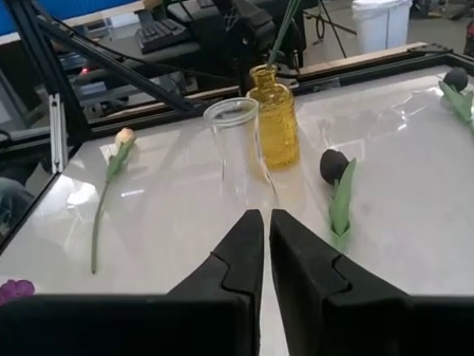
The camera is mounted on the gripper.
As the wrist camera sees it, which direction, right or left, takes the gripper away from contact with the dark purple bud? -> left
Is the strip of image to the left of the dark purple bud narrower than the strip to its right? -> no
